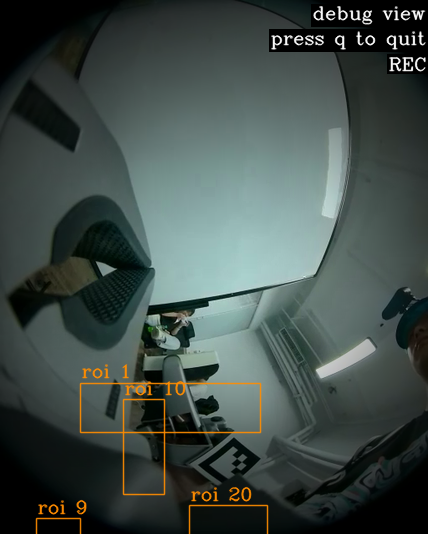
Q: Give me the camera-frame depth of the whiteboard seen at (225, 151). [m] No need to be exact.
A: About 0.21 m from the camera.
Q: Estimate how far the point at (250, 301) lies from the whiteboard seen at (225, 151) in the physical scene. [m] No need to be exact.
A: I'd say 2.66 m.
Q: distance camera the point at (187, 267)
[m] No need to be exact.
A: Its depth is about 0.35 m.
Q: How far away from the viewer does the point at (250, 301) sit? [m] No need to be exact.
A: It's roughly 2.58 m from the lens.
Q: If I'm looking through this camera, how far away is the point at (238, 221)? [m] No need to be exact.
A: Roughly 0.31 m.
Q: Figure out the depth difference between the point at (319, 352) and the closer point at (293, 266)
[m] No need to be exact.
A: Roughly 1.58 m.
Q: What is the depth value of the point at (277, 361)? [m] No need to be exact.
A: Close to 2.75 m.
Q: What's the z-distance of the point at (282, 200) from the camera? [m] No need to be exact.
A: Estimated at 0.30 m.
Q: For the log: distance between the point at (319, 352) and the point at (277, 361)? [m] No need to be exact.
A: Just about 1.16 m.
